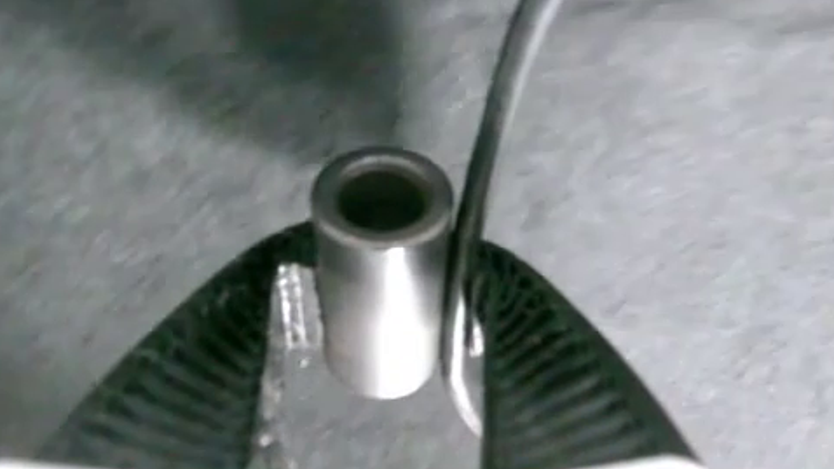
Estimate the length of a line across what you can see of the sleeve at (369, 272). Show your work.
Real size ≈ 1.9 cm
Edges: (314, 272), (445, 272)
Size in the image = 445 − 314 = 131 px
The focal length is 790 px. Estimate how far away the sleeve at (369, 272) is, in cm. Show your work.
Distance = focal length × real size / size in the image = 790 × 1.9 / 131 = 11.5 cm
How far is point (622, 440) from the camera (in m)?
0.086
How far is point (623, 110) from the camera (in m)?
0.140
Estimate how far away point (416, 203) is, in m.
0.116
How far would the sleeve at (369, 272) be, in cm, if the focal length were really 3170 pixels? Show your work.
Distance = focal length × real size / size in the image = 3170 × 1.9 / 131 = 46.0 cm
